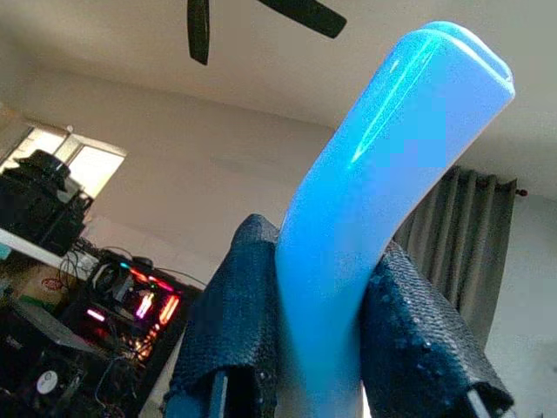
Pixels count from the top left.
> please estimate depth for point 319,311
6.8 centimeters
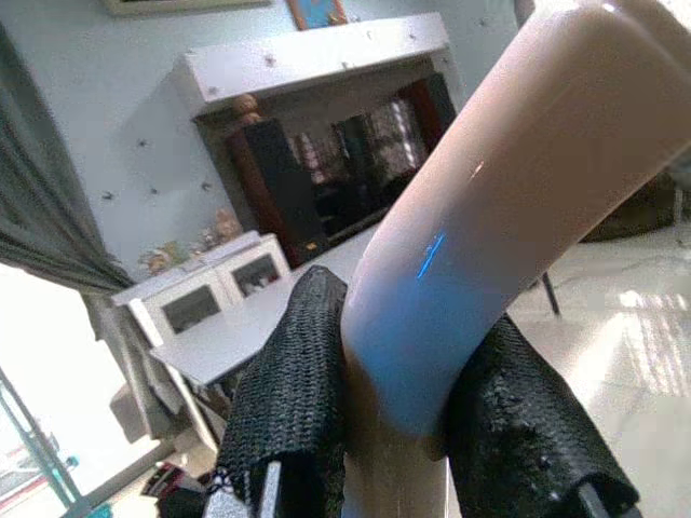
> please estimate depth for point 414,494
7.8 centimeters
